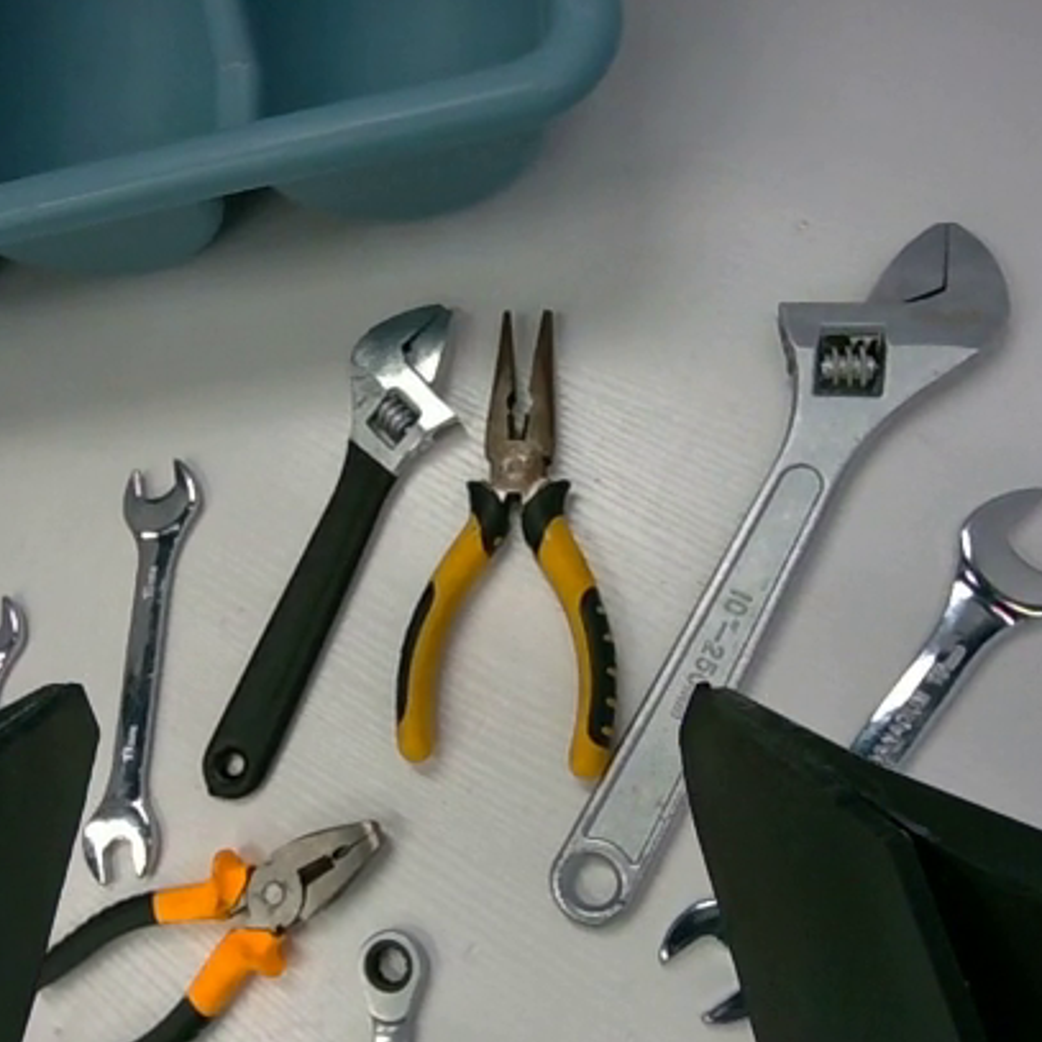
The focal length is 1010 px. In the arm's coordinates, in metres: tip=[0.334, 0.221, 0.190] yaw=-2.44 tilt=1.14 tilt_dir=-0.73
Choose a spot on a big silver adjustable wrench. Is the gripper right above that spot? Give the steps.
Big silver adjustable wrench: at (774, 574)
Where the gripper would land: (561, 779)
Error right in the image ~ 0.069 m
Error up in the image ~ 0.060 m
Image right, in the arm's axes = (cos(yaw), sin(yaw)) = (cos(-2.44), sin(-2.44)) = (-0.764, -0.645)
Image up, in the arm's axes = (-sin(yaw), cos(yaw)) = (0.645, -0.764)
Move = error right * image right + error up * image up = 0.069 * (-0.764, -0.645) + 0.060 * (0.645, -0.764) = (-0.014, -0.090) m
New position = tip + move = (0.334, 0.221) + (-0.014, -0.090) = (0.320, 0.131) m
Distance to move = sqrt((-0.014)**2 + (-0.090)**2) = 0.091 m
Lined up (within 0.02 m)? 0.091 >= 0.02, so no
